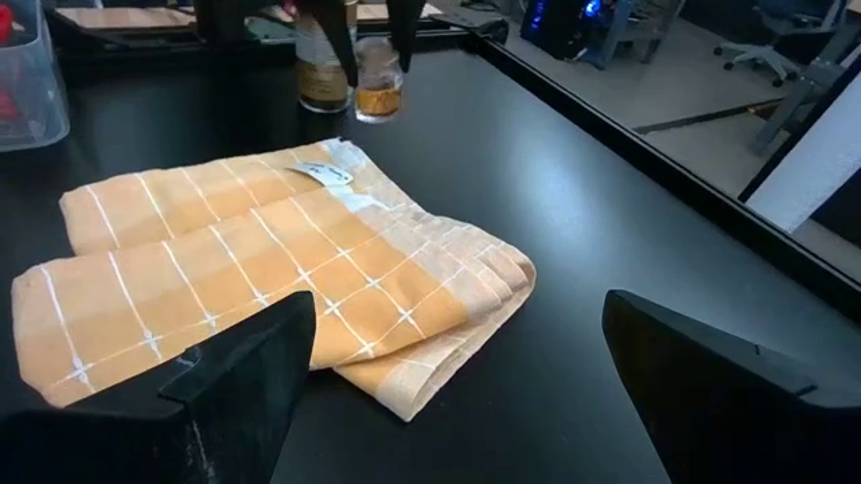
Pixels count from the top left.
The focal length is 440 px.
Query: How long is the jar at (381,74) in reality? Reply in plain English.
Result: 65 mm end to end.
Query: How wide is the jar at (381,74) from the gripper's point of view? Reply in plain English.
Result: That'd be about 35 mm.
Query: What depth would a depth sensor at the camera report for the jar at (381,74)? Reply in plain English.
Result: It's 351 mm away.
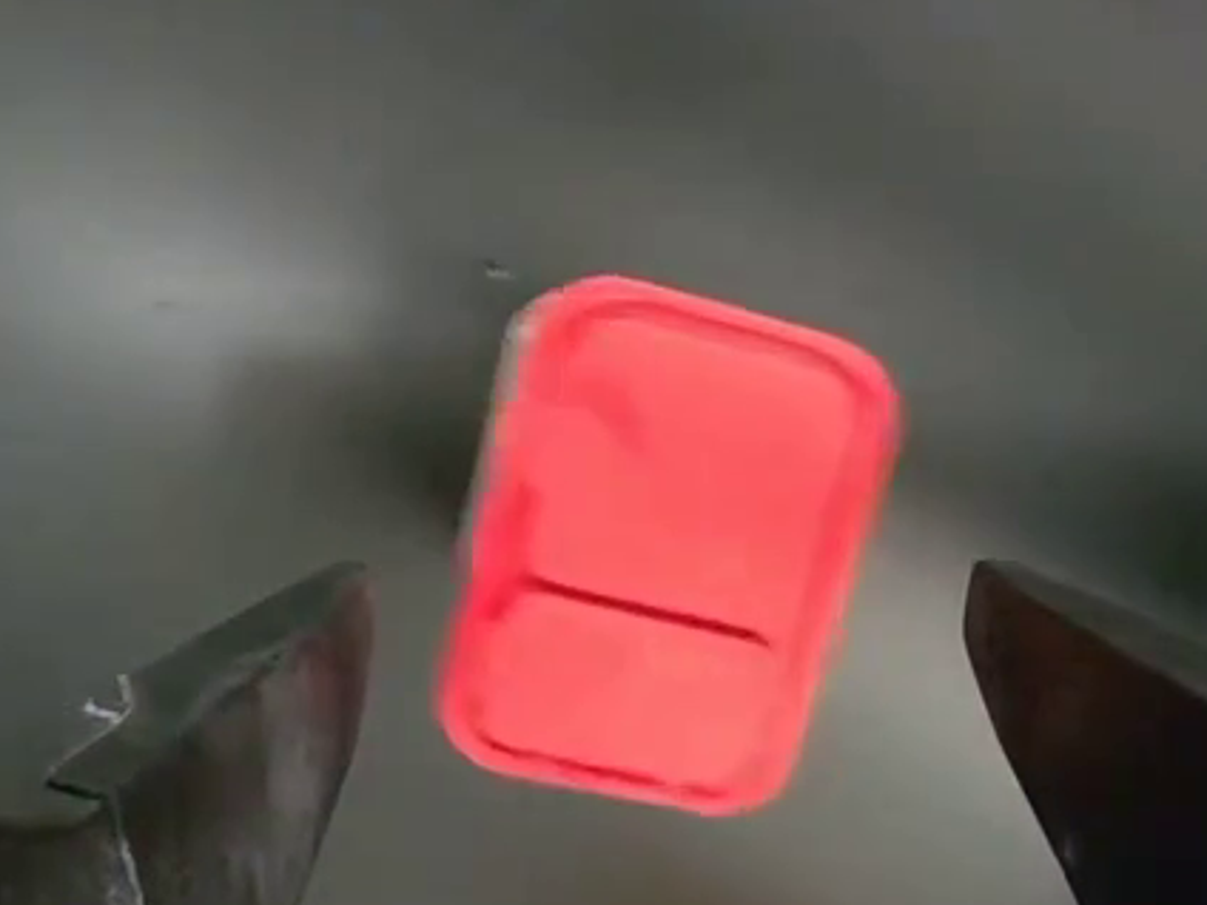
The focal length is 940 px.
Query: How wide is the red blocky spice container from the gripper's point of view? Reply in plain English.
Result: That'd be about 50 mm.
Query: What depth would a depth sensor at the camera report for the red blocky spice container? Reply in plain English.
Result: It's 114 mm away.
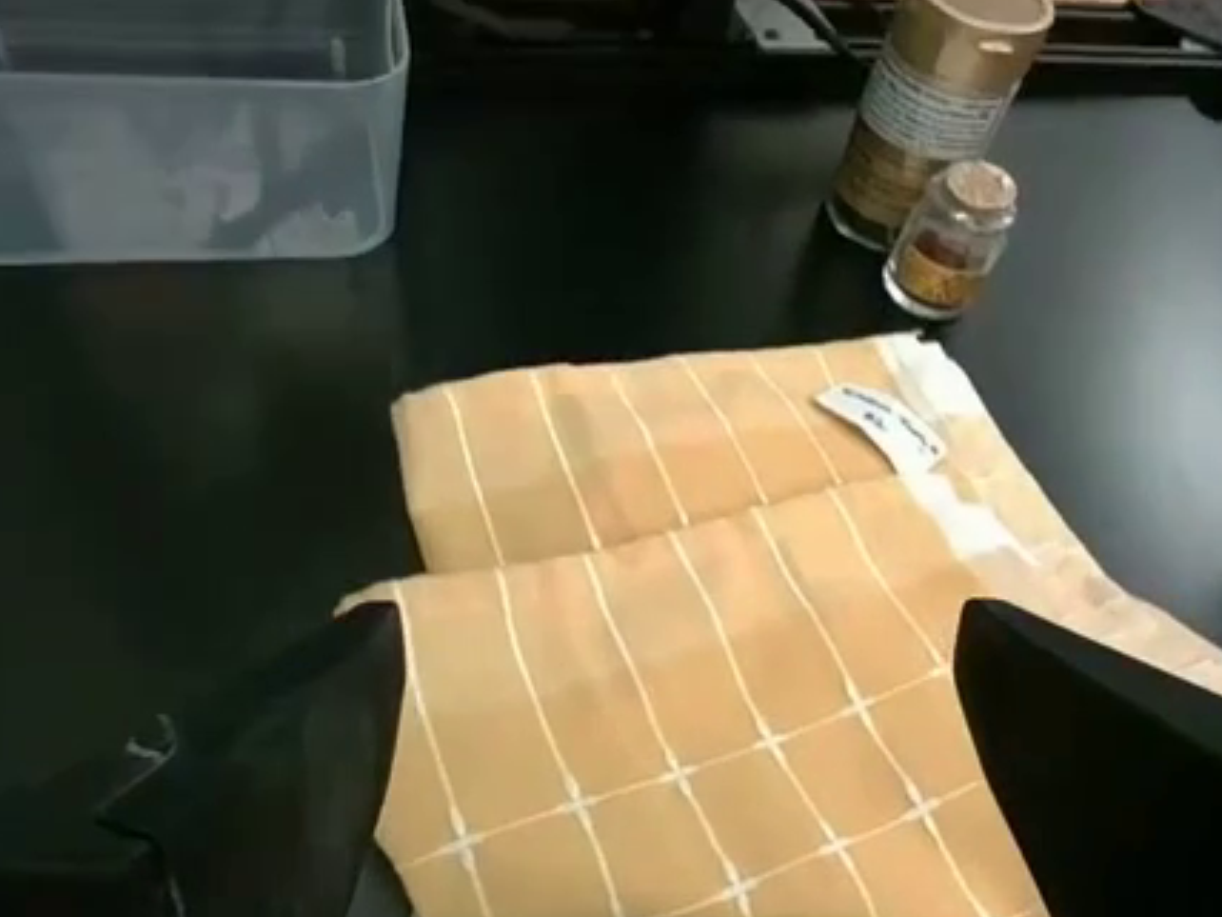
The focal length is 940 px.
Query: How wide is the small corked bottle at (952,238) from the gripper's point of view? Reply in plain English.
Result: That'd be about 38 mm.
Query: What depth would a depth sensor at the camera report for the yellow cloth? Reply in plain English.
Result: It's 254 mm away.
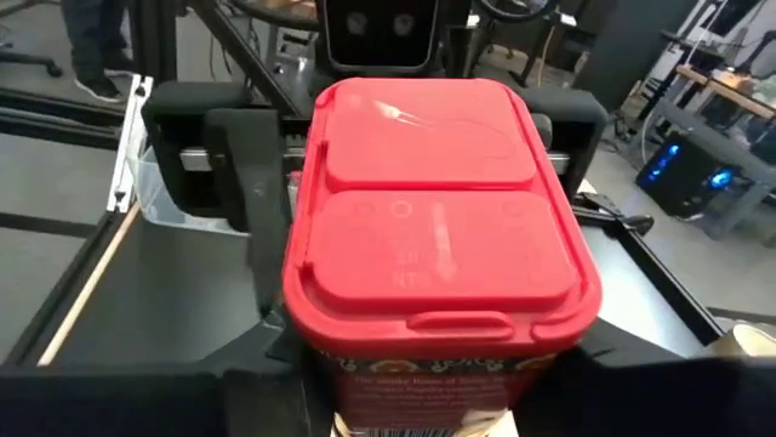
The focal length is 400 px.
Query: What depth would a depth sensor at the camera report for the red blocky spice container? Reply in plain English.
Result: It's 55 mm away.
